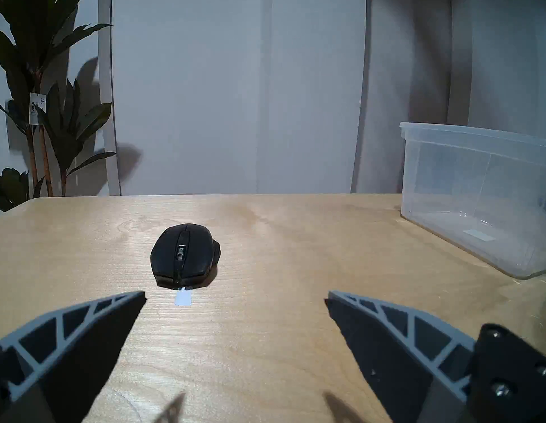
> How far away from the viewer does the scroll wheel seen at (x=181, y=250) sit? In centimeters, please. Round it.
25 cm
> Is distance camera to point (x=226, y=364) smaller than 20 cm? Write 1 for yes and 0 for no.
1
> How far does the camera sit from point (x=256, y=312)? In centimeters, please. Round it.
22 cm
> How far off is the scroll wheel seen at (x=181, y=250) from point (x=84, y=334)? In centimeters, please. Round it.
18 cm
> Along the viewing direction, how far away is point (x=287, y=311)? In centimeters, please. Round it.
22 cm
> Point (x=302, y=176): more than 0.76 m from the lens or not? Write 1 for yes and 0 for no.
1
